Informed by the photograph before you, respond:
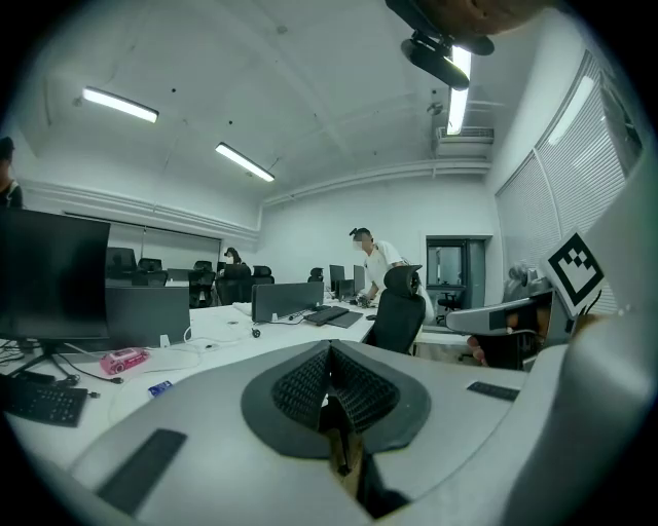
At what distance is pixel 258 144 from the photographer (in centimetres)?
229.7

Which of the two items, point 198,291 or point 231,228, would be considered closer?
point 198,291

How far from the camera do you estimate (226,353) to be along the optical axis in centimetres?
51.7

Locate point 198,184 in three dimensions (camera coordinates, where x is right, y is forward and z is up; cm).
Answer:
(-263.9, 239.5, 166.9)

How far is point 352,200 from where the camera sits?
2957mm

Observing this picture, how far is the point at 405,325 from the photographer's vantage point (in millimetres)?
637

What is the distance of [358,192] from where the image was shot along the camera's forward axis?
9.543 ft

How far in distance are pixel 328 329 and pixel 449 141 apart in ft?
9.781

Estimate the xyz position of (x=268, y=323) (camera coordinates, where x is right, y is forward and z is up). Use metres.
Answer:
(-0.397, 0.956, -0.376)

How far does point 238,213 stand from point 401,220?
11.702ft

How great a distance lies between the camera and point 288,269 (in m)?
3.519

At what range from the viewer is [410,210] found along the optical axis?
2457 millimetres

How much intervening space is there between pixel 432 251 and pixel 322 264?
2.108 meters

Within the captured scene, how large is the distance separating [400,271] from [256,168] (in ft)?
9.125

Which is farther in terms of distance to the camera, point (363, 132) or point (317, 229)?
point (317, 229)

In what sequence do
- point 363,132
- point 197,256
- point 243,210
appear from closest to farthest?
point 363,132, point 197,256, point 243,210

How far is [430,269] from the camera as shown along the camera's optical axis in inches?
98.55
